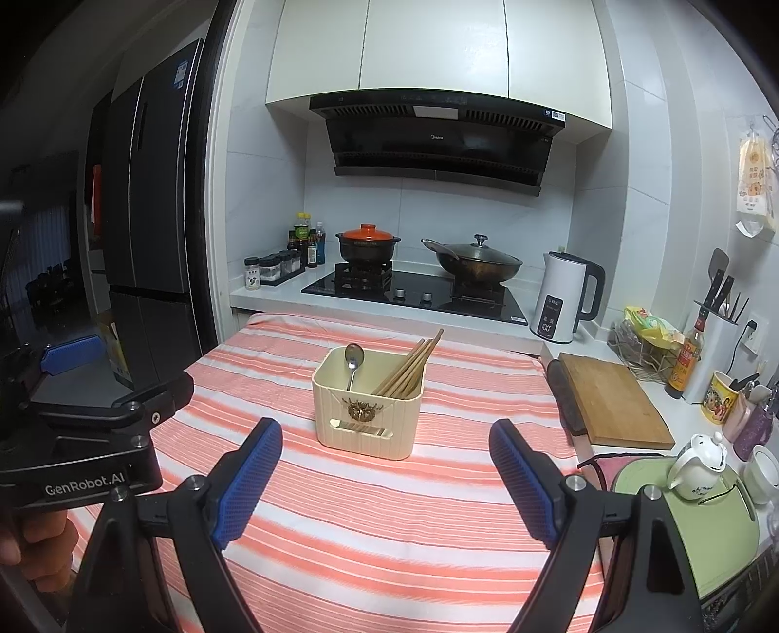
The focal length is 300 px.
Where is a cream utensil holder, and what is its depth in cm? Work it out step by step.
Pixel: (355, 420)
Edge pixels: (313, 392), (419, 410)
Size in pixels = √((419 - 313)² + (410 - 392)²) = 108 px
Physical size ≈ 15.4 cm
Depth = focal length × physical size / size in pixels = 300 × 15.4 / 108 = 42.8 cm
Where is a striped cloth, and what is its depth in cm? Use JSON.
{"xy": [350, 541], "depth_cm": 31.3}
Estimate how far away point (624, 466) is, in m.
0.33
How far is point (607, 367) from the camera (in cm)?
59.7
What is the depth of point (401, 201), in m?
1.29
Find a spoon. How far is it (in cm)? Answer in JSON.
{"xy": [353, 354], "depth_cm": 52.0}
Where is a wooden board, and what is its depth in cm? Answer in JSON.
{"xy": [618, 412], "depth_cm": 43.9}
